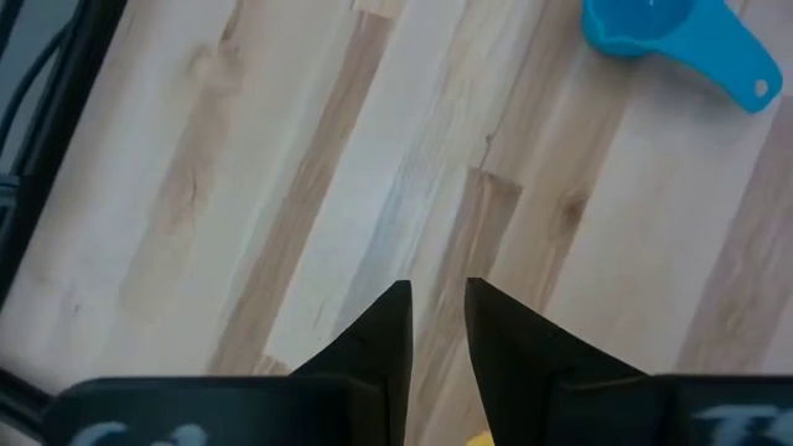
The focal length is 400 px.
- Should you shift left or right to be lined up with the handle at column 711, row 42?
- Right
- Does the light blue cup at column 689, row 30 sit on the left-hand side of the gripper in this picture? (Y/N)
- N
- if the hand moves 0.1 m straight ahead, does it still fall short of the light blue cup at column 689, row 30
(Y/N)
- Y
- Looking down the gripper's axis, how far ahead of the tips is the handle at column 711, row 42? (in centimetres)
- 16.5 cm
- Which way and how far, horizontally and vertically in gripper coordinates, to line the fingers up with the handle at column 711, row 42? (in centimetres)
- Right 17.6 cm, up 7.8 cm
